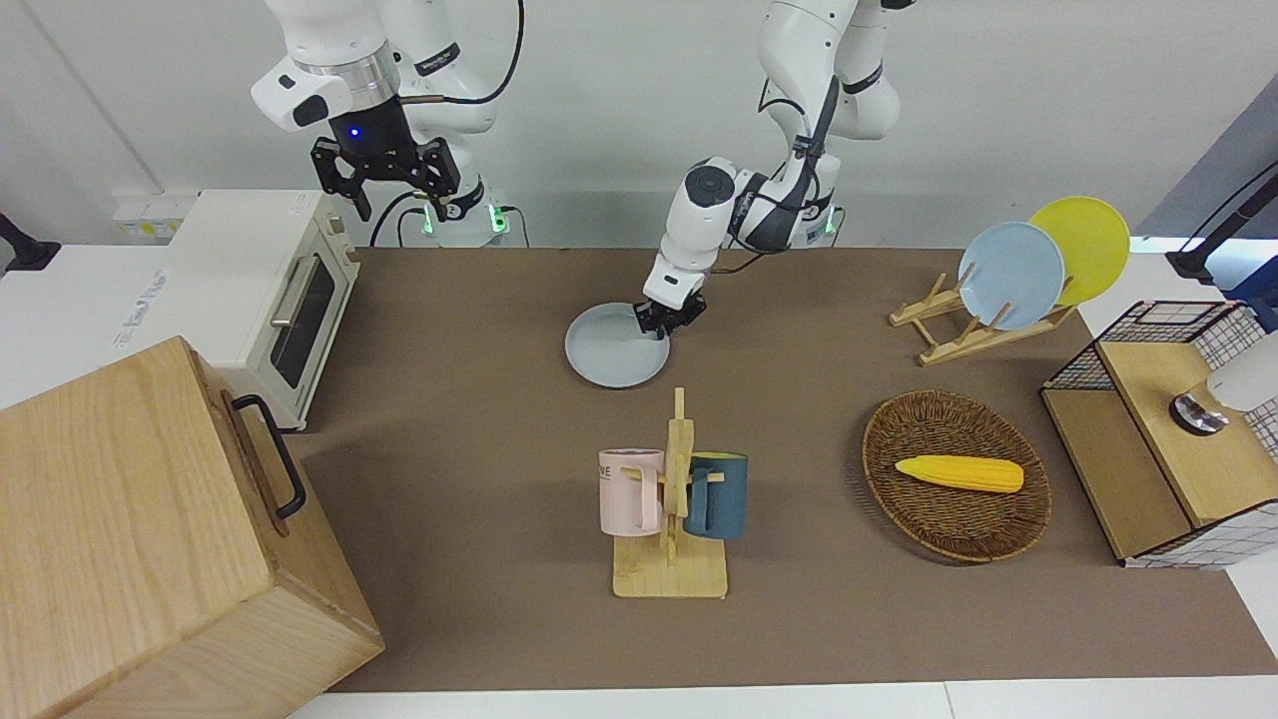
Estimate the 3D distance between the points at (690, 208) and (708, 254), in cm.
8.9
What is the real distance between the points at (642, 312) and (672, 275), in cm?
12.7
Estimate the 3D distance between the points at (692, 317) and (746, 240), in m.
0.196
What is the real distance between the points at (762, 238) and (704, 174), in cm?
13.4
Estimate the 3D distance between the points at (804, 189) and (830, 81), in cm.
14.5
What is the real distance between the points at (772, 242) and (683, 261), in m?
0.134
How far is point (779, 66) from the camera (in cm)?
84.1
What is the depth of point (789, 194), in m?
0.885
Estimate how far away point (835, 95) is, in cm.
84.6
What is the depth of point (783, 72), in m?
0.843
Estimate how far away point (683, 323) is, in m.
1.085
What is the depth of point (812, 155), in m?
0.867
